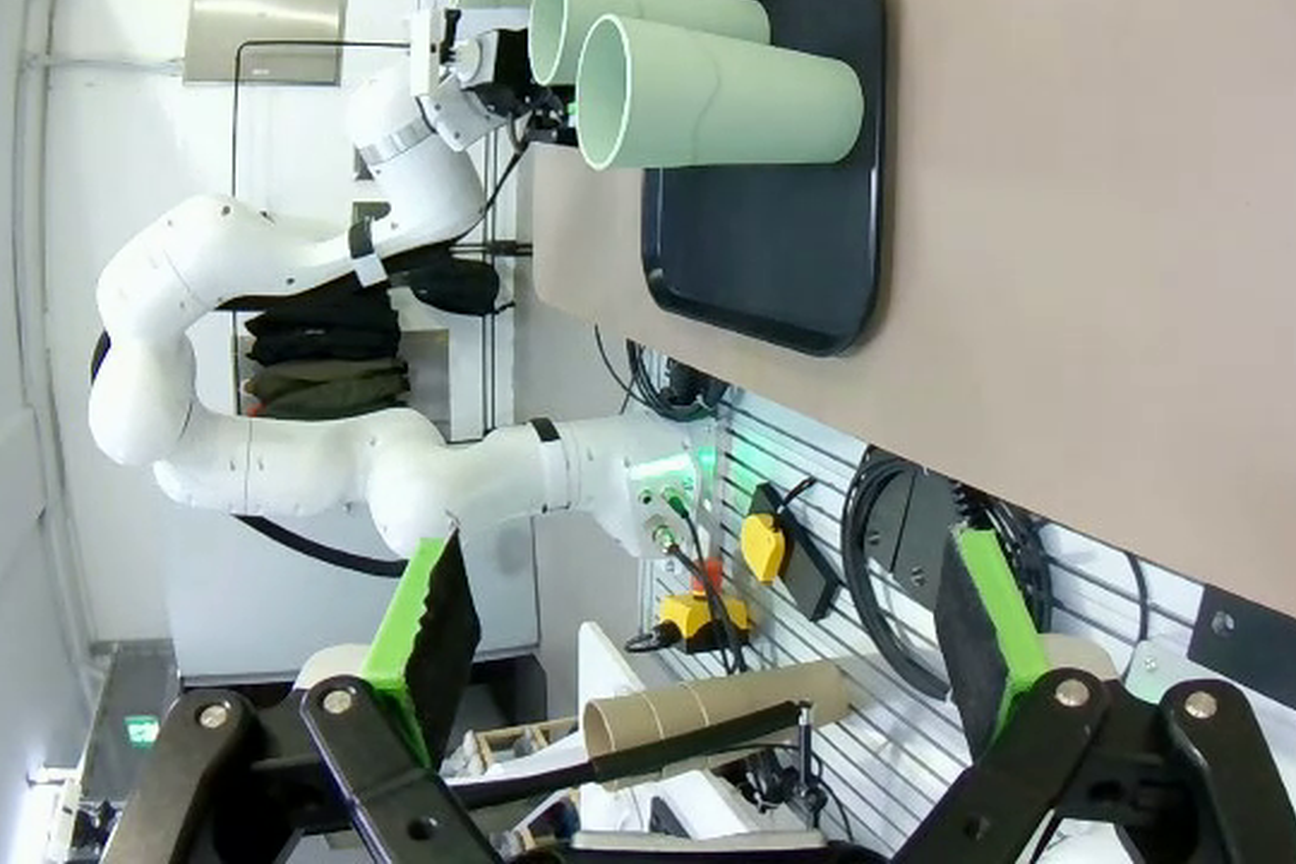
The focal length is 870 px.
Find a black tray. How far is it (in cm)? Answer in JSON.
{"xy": [757, 250], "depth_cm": 63.8}
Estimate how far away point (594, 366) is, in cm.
346.3
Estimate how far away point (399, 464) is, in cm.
90.8
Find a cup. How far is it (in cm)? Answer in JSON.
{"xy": [670, 97], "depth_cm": 44.8}
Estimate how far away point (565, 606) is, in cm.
412.8
